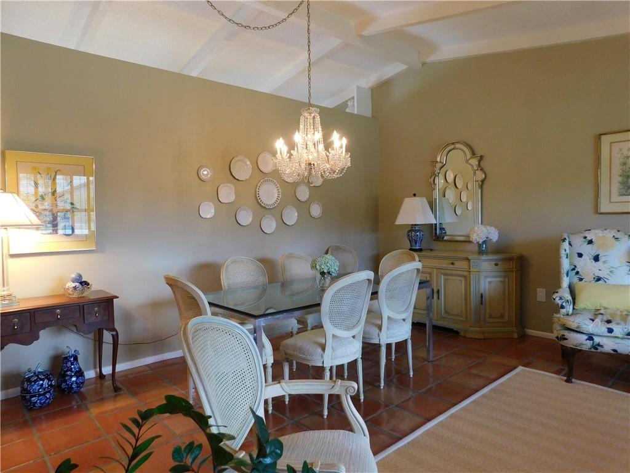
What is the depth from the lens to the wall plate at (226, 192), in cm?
429.5
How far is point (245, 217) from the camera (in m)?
4.44
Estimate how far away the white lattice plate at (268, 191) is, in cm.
467.3
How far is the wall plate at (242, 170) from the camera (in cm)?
439.5
